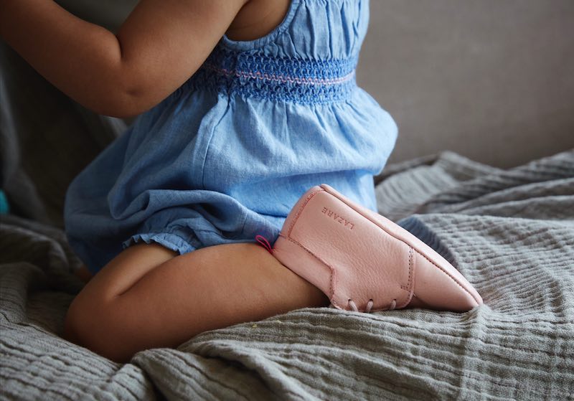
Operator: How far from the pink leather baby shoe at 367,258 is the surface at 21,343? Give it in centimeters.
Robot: 19.3 centimetres
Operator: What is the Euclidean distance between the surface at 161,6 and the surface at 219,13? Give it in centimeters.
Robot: 3.3 centimetres
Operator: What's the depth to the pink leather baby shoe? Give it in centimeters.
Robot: 55.7 centimetres
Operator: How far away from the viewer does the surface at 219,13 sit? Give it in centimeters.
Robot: 55.3 centimetres
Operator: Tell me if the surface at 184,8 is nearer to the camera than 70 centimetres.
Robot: yes
